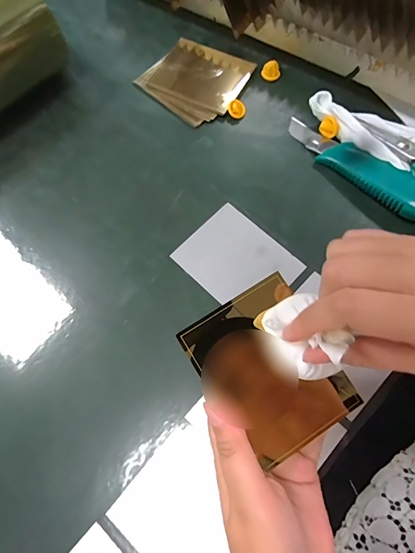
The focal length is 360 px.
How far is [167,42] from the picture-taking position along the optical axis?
1.379 ft

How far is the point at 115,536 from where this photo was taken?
258mm

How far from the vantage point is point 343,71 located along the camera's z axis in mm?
367

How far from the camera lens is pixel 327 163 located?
1.175ft

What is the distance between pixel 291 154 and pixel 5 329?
317mm

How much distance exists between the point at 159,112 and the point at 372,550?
468 mm

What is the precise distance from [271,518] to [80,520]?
6.19 inches

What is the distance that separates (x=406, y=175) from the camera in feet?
1.075

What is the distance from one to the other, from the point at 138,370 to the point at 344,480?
24.1 cm

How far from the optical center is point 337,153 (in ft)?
1.171

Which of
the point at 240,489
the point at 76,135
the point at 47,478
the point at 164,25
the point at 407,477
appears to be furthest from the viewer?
the point at 164,25

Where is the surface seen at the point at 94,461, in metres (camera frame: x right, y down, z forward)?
(-0.088, 0.144, 0.277)

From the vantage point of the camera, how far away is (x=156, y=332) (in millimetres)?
312

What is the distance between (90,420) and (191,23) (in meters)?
0.449

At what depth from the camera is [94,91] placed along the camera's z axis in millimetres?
401

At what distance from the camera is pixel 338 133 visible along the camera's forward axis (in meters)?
0.357

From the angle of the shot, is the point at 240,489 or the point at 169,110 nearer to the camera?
the point at 240,489

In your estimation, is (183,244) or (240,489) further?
(183,244)

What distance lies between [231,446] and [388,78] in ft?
1.203

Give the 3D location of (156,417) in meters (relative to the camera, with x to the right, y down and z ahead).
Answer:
(-0.041, 0.114, 0.289)

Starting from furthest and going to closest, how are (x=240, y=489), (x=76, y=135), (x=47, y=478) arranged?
(x=76, y=135) > (x=47, y=478) > (x=240, y=489)

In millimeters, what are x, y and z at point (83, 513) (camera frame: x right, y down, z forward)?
(-92, 176, 264)

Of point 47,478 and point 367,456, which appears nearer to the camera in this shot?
point 47,478
